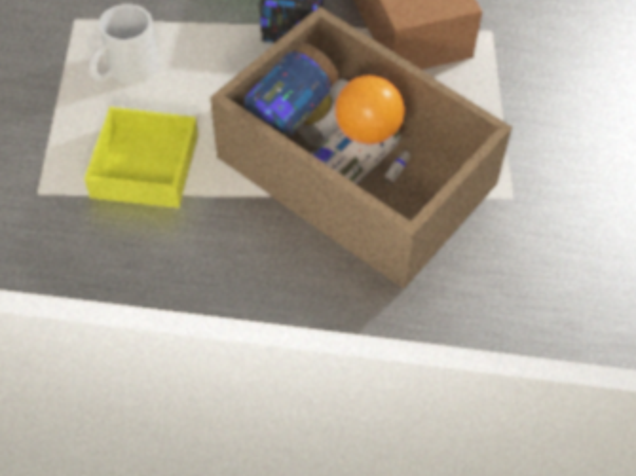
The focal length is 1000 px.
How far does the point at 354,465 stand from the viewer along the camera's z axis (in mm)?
1129

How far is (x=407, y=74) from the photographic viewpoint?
1229 millimetres

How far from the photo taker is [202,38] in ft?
4.618

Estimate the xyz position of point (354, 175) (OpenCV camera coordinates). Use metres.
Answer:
(0.044, -0.077, 1.224)

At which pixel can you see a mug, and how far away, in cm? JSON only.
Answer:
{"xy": [126, 55], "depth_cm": 131.4}

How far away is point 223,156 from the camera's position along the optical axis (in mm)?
1283

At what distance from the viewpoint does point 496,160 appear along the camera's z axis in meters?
1.203

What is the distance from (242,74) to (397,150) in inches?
8.99

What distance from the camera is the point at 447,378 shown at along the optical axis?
913 mm

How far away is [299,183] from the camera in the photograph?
1.192 meters

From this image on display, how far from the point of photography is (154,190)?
1232 millimetres

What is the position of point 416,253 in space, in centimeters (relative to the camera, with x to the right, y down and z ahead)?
(11.3, 1.7, 114.9)
